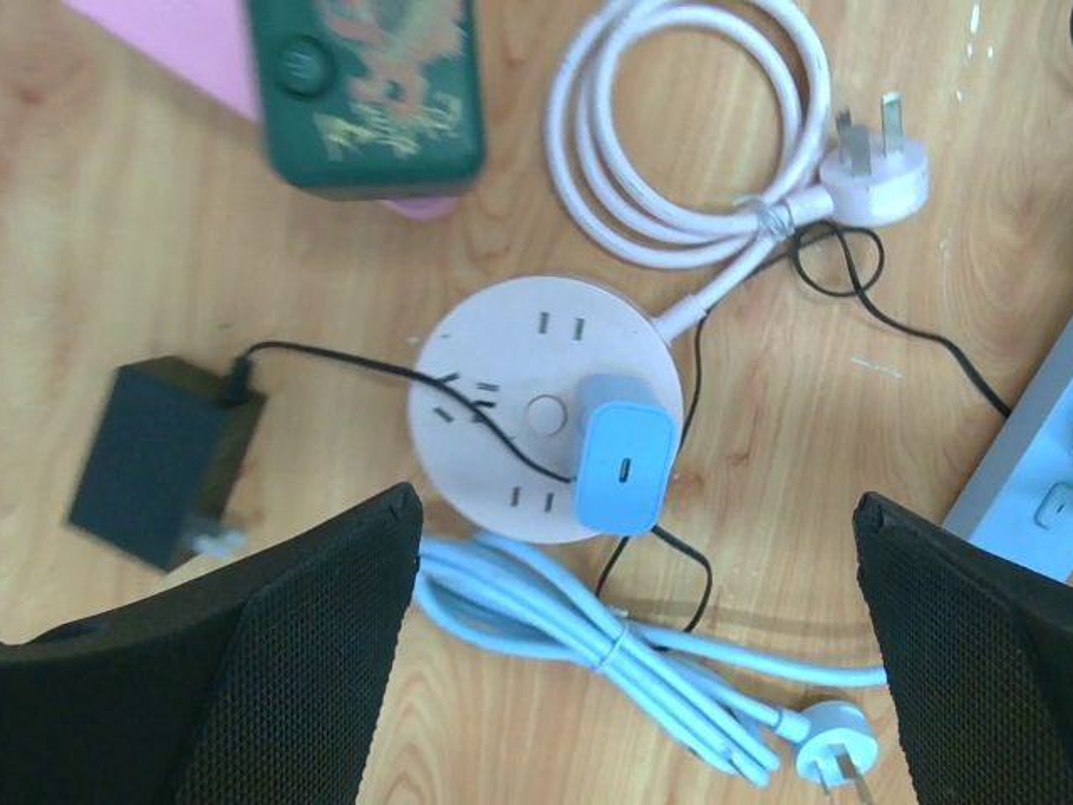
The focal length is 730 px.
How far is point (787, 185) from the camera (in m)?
0.259
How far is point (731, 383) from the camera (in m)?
0.292
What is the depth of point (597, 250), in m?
0.280
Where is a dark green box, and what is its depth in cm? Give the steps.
Position in the image: (369, 71)
Opposite edges: (262, 99), (480, 99)
Size in the image = 480 - 262 = 218 px
Actual size ~ 5.4 cm
Distance = focal length * actual size / size in the image = 730 * 5.4 / 218 = 18.1 cm
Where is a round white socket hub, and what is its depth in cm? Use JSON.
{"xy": [547, 331], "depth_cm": 25.8}
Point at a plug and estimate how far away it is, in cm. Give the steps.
Position in the image: (877, 163)
Opposite edges: (819, 177), (925, 148)
Size in the image = sqrt((925 - 819)**2 + (177 - 148)**2) = 110 px
Actual size ~ 3.6 cm
Distance = focal length * actual size / size in the image = 730 * 3.6 / 110 = 23.9 cm
